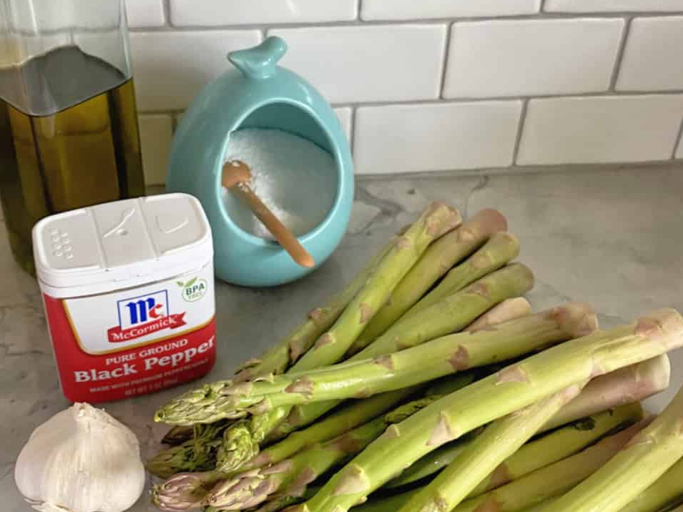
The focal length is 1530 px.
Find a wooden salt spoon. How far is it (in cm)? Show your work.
Position in the image: (262, 212)
Edges: (224, 162), (308, 267)
Size in pixels = √((308 − 224)² + (267 − 162)²) = 134 px
Physical size ≈ 5.6 cm
Distance = focal length × physical size / size in pixels = 1530 × 5.6 / 134 = 63.9 cm
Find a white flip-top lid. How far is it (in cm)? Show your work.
Position in the image: (121, 244)
Edges: (36, 261), (208, 227)
Size in pixels = √((208 − 36)² + (261 − 227)²) = 175 px
Physical size ≈ 6.5 cm
Distance = focal length × physical size / size in pixels = 1530 × 6.5 / 175 = 56.8 cm
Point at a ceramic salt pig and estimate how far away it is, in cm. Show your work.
Position in the image: (258, 111)
Edges: (249, 49), (267, 284)
Size in pixels = √((267 − 249)² + (284 − 49)²) = 236 px
Physical size ≈ 9.7 cm
Distance = focal length × physical size / size in pixels = 1530 × 9.7 / 236 = 62.9 cm
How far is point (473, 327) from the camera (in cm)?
59.1
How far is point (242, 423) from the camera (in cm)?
54.8
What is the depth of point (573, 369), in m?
0.55
